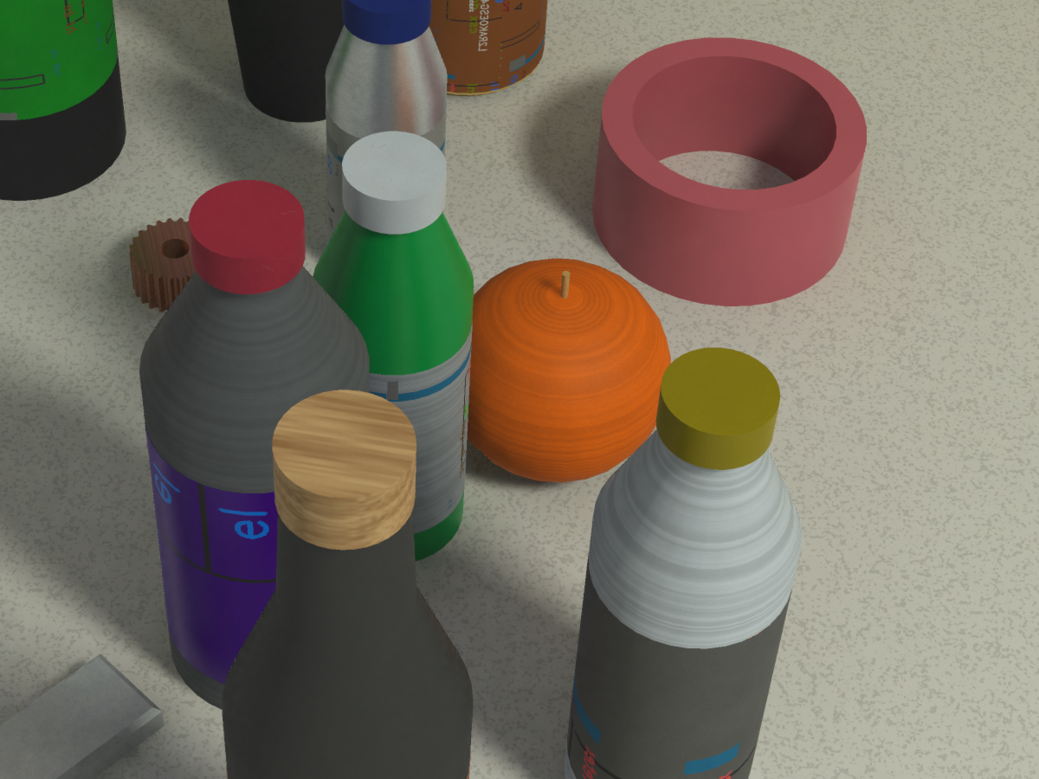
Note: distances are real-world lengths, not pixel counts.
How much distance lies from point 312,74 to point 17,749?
31.1 centimetres

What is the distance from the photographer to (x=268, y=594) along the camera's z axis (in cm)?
64.3

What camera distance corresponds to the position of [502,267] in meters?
0.831

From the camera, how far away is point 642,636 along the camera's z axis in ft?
1.932

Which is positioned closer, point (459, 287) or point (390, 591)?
point (390, 591)

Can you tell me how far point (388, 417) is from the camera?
46.7cm

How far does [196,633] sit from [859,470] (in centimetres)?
24.4

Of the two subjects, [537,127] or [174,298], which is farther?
[537,127]

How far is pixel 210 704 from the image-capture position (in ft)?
2.269

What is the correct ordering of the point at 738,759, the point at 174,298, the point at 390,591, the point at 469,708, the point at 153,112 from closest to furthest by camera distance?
1. the point at 390,591
2. the point at 469,708
3. the point at 738,759
4. the point at 174,298
5. the point at 153,112

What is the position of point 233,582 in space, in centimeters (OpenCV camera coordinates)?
(-8.3, 5.6, 64.0)

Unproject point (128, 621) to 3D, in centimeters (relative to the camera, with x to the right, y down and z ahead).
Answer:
(-12.6, 7.4, 71.2)

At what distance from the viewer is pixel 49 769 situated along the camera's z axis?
0.659 m

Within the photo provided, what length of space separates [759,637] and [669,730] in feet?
0.138

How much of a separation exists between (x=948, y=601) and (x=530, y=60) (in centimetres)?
29.5

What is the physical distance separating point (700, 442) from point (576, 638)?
0.183 m

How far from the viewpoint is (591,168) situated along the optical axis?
87.1cm

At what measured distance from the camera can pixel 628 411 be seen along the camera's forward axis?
721 millimetres

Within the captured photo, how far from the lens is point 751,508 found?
0.566 m

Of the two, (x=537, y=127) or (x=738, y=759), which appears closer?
(x=738, y=759)

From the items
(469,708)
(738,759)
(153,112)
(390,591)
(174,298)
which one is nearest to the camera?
(390,591)

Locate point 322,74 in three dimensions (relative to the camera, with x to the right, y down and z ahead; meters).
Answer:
(-0.077, -0.123, 0.862)

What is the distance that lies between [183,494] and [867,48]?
0.430 m
